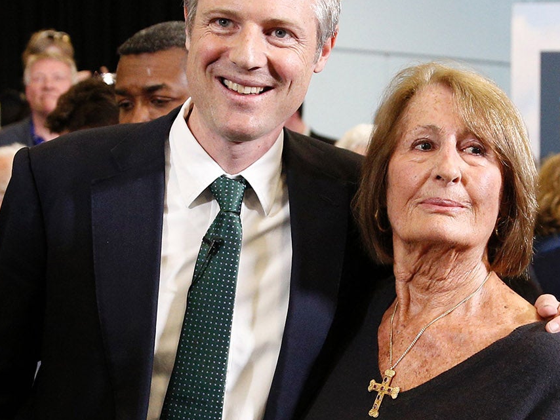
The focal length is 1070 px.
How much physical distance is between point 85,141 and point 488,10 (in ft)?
24.8

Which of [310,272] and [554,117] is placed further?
[554,117]

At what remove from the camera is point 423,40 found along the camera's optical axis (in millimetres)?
8516

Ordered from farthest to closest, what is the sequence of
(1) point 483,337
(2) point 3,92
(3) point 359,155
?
(2) point 3,92 > (3) point 359,155 > (1) point 483,337

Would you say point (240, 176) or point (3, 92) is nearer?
point (240, 176)

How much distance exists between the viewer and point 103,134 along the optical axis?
5.69ft

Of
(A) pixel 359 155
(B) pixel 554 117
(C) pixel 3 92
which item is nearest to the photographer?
(A) pixel 359 155

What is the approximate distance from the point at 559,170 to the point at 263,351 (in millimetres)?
2626

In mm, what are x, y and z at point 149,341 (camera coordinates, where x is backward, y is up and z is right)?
(-1586, -194, -192)

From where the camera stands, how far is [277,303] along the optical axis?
1.68m

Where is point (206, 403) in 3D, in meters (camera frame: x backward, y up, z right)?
(-1.59, -0.29, -0.11)

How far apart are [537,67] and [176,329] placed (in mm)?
3874

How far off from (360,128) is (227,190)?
3394 millimetres

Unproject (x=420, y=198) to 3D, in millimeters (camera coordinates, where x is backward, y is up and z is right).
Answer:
(-1606, 18, 213)

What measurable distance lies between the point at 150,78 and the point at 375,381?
4.45 ft

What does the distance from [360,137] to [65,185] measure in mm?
3353

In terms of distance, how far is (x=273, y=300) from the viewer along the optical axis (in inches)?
66.2

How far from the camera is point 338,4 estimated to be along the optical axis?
69.0 inches

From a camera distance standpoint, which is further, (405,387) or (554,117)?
(554,117)

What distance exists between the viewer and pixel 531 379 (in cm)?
146

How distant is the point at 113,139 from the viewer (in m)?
1.73

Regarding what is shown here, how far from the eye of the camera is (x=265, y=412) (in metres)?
1.62

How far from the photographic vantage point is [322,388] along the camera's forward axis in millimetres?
1654
